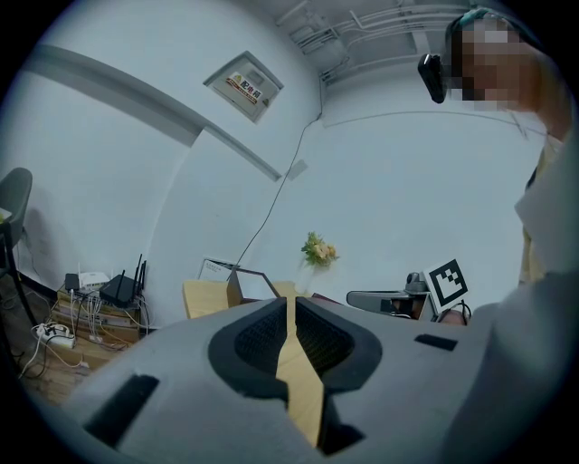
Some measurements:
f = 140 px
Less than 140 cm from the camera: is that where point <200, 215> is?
yes
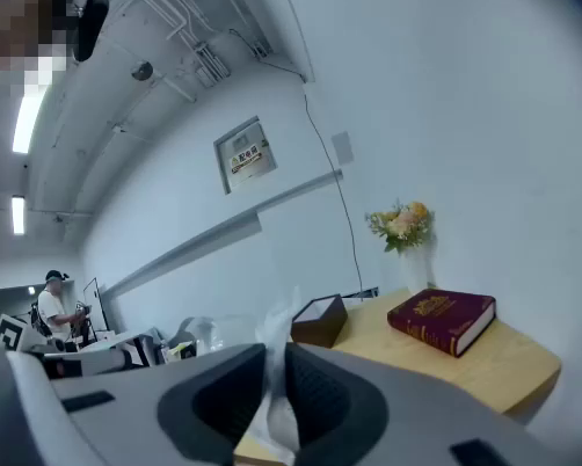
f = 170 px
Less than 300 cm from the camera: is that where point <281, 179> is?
yes
